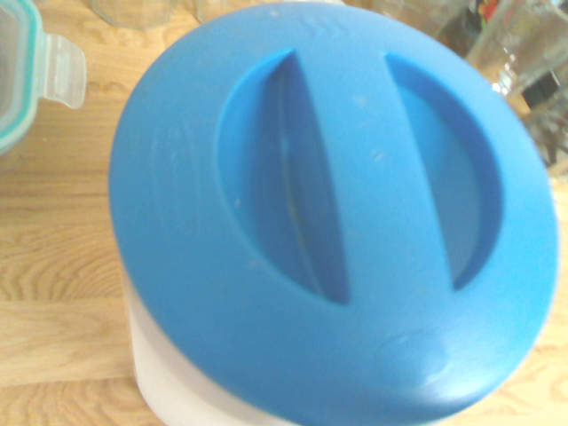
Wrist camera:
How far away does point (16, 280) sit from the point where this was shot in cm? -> 34.0 centimeters.
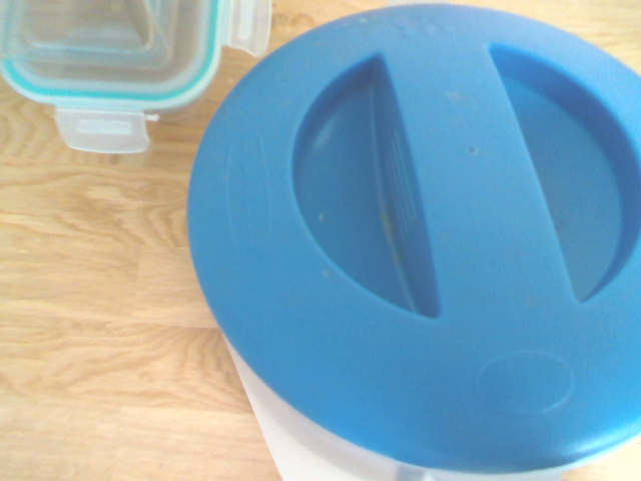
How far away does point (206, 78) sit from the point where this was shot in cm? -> 34.1 centimeters.
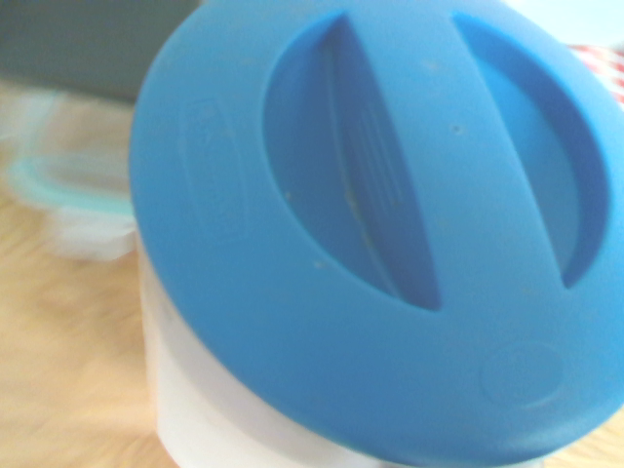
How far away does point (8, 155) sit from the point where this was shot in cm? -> 40.0 centimeters.
